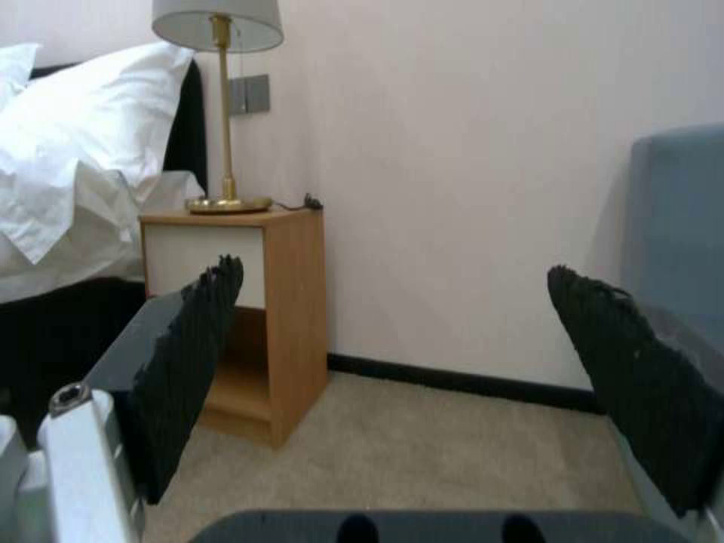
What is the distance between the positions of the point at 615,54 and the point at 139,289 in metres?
1.403

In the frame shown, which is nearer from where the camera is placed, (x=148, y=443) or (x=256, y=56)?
(x=148, y=443)

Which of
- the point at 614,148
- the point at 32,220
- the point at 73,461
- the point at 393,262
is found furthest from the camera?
the point at 393,262

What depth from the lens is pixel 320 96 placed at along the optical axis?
118.2 centimetres

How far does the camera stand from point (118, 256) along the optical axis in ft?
2.888

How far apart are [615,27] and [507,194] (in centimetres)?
38.8

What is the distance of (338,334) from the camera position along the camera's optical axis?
1255 mm

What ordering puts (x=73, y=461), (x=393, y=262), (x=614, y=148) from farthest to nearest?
1. (x=393, y=262)
2. (x=614, y=148)
3. (x=73, y=461)

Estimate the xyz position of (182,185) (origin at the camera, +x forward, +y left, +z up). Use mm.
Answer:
(1230, 606, 220)

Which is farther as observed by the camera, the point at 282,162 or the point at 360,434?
the point at 282,162

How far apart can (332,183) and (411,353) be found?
1.593ft

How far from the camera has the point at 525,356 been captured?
3.516ft

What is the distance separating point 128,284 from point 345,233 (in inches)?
25.85

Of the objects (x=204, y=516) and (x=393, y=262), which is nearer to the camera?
(x=204, y=516)

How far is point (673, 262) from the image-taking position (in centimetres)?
78.2

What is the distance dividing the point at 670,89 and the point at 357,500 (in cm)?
103.8

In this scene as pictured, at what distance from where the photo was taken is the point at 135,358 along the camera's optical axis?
7.9 cm

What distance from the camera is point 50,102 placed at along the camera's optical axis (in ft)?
3.743

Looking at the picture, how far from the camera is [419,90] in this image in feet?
3.547

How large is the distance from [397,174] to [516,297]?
44.6 cm

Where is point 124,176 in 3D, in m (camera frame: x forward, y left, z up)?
(1.013, 0.661, 0.201)

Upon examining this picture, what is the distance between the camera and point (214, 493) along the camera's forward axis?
0.794 m

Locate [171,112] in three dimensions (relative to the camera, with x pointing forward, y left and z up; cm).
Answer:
(119.6, 62.4, 39.2)
